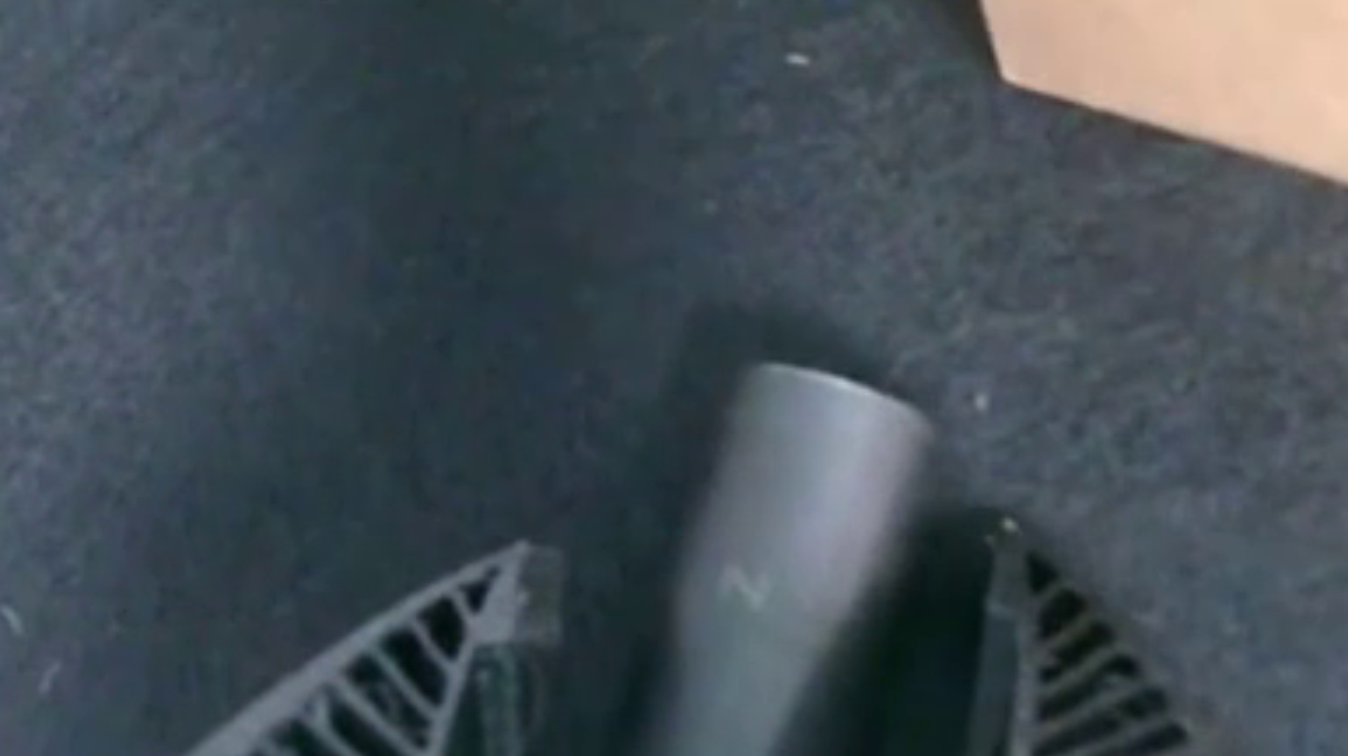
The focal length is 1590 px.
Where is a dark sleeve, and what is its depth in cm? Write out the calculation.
Position in the image: (775, 610)
Opposite edges: (678, 582), (869, 640)
Apparent size = sqrt((869 - 678)**2 + (640 - 582)**2) = 200 px
Actual size ~ 1.7 cm
Distance from the camera = focal length * actual size / apparent size = 1590 * 1.7 / 200 = 13.5 cm
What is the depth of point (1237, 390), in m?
0.145
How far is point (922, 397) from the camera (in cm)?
15.4
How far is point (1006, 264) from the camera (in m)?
0.155
